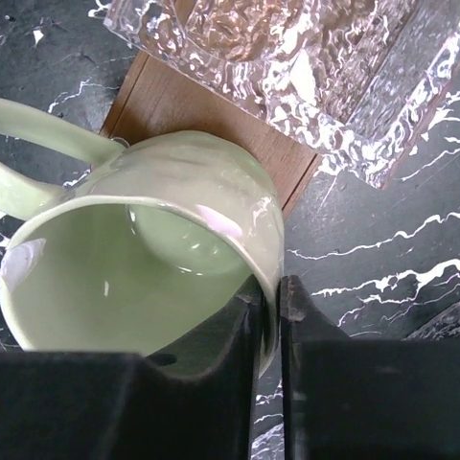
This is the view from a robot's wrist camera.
> am I lined up on the wooden tray @ 164,104 to within 0.98 in
No
> need to line the fingers up with the green mug @ 138,246, which way, left or right?
left
> Give the depth of the green mug @ 138,246 relative to the camera. In inches, please. Digits only.
7.2
> I need the approach-axis distance from the fingertips to the wooden tray @ 164,104. In inches, please. Digits only.
3.6
